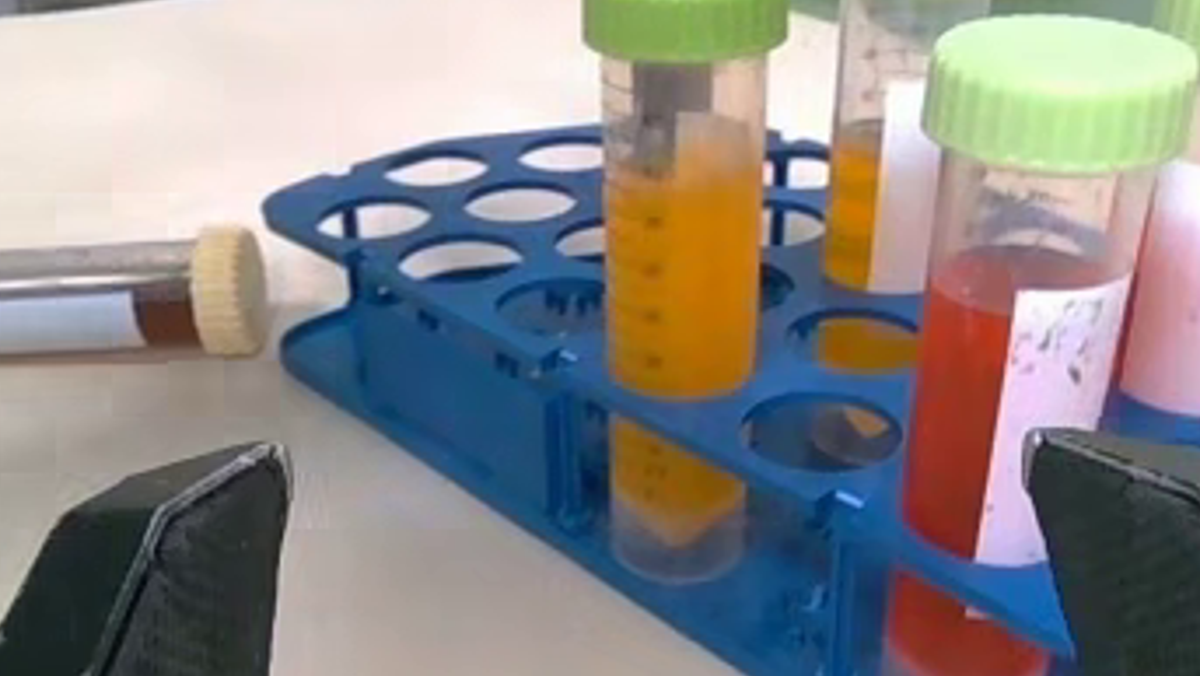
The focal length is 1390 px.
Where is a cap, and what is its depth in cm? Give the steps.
Pixel: (1061, 96)
Edges: (934, 76), (1190, 112)
Size in the image = sqrt((1190 - 934)^2 + (112 - 76)^2) = 259 px
Physical size: about 3.2 cm
Depth = focal length * physical size / size in the image = 1390 * 3.2 / 259 = 17.2 cm
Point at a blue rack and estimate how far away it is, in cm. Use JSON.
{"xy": [463, 348], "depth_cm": 29.1}
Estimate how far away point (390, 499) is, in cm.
29.2
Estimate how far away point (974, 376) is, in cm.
19.3
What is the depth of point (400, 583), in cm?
26.6
